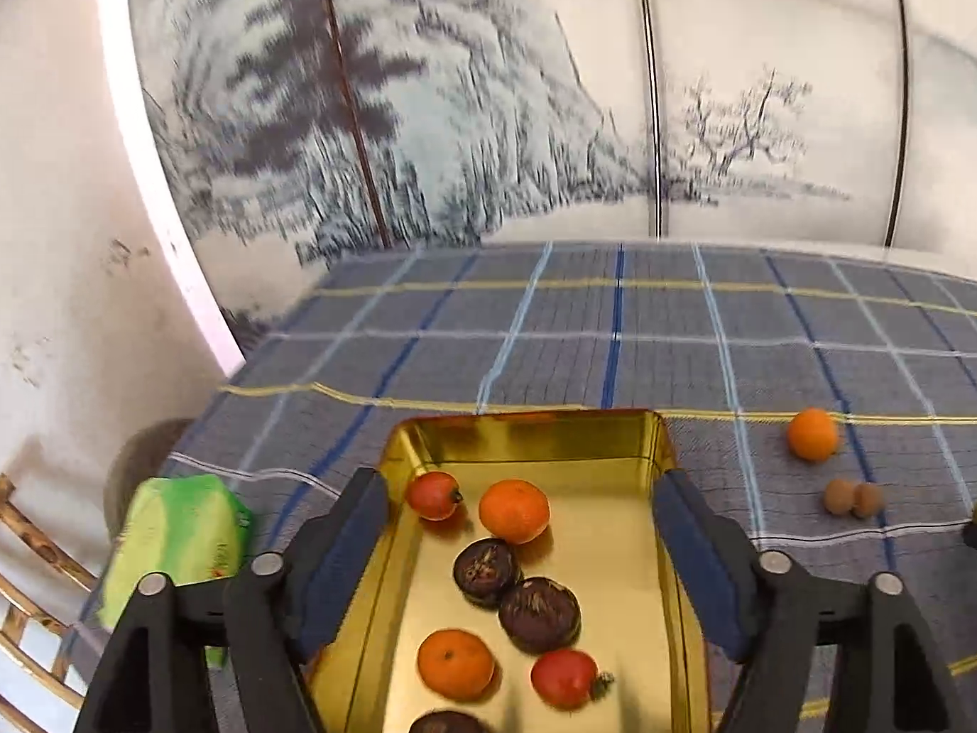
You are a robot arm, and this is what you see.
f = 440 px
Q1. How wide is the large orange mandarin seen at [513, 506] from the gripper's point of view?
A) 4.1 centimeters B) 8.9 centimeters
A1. A

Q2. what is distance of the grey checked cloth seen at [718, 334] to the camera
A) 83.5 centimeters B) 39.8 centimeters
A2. B

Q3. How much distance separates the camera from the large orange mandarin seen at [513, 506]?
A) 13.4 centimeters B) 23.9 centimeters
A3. B

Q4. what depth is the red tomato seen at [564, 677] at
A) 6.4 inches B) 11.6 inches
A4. A

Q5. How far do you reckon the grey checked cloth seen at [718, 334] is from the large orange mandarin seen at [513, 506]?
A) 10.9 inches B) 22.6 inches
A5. A

